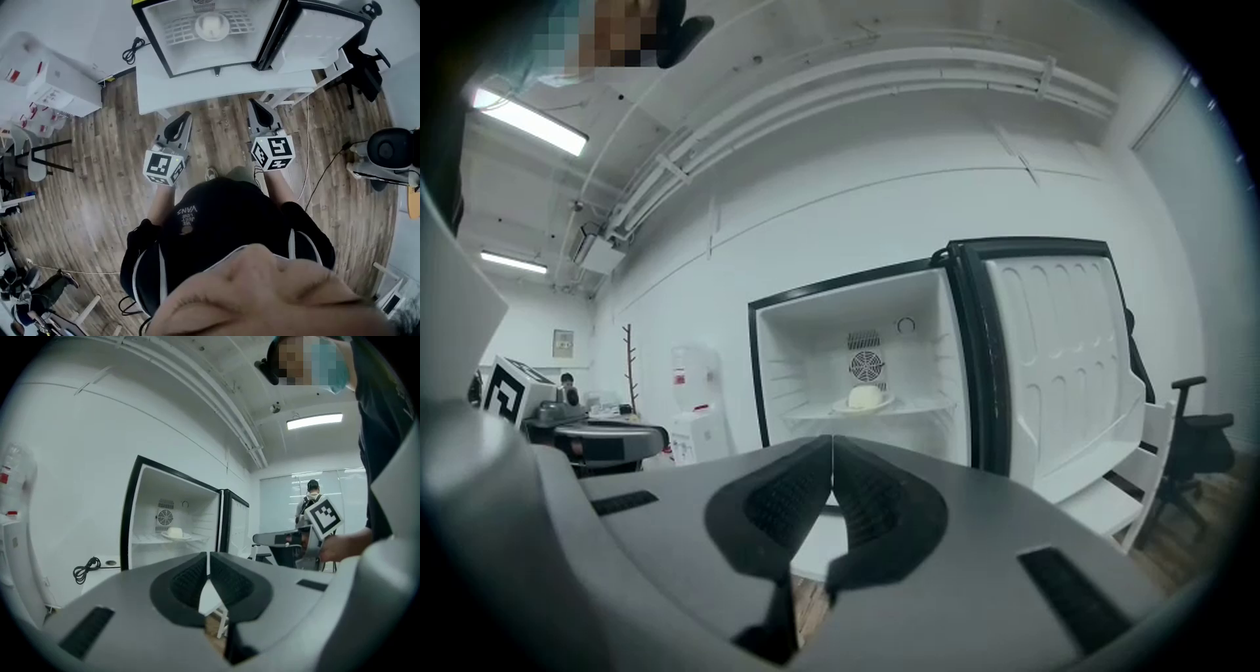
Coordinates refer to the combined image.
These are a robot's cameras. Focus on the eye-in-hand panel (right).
How far is pixel (702, 438) located from pixel (730, 344) (inches)?
24.2 in
Measure how far pixel (863, 431) and pixel (935, 407) are from each other. Use inches.
9.9 in
Roughly how far is pixel (922, 228) from pixel (667, 274) in the actual scene (inches)?
86.2 in
